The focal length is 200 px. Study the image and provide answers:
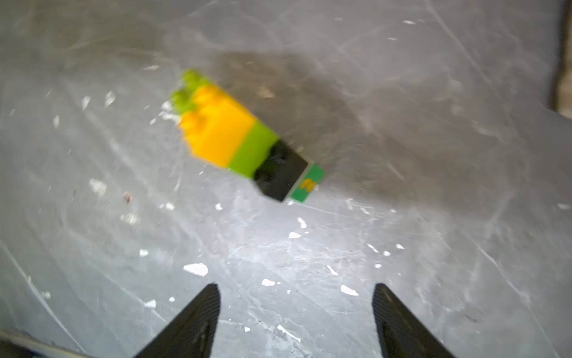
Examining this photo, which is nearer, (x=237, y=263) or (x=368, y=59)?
(x=368, y=59)

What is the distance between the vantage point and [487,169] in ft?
0.56

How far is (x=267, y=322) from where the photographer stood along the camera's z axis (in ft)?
0.68

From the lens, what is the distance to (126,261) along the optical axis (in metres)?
0.22

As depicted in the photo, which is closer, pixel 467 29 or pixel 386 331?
pixel 386 331

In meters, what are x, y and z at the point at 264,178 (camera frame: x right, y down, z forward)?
(-0.017, -0.001, 0.121)

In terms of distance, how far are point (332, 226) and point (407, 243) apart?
69mm

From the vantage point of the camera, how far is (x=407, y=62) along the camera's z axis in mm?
173

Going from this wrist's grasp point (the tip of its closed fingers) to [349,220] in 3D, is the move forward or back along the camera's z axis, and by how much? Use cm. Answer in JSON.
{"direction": "forward", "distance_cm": 9.3}

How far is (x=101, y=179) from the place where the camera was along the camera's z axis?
220 mm

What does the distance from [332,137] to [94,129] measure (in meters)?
0.26

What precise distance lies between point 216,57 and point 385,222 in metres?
0.22

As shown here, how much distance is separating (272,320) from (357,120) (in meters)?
0.20

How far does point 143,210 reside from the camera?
0.22 metres

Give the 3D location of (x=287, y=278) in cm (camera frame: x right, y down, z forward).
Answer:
(-0.5, 9.2, 20.0)

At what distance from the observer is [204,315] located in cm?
8.1

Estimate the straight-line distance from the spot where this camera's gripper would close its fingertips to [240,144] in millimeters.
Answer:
76

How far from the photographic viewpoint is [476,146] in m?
0.17

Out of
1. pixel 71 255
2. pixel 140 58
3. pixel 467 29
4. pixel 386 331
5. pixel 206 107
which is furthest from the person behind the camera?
pixel 71 255

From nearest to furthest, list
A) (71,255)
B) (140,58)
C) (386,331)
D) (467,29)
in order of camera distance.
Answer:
(386,331), (467,29), (140,58), (71,255)

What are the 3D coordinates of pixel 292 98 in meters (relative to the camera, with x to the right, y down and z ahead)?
(-0.001, -0.070, 0.187)

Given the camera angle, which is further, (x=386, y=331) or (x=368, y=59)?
(x=368, y=59)

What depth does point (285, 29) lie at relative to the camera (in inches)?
7.23

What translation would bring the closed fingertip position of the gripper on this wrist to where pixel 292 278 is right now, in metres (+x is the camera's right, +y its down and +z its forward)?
(-0.001, 0.041, 0.105)

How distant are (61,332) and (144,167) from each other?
0.737 feet

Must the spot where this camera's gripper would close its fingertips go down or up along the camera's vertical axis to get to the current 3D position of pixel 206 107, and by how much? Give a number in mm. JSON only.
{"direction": "up", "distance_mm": 85}

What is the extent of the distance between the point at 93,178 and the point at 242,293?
203mm
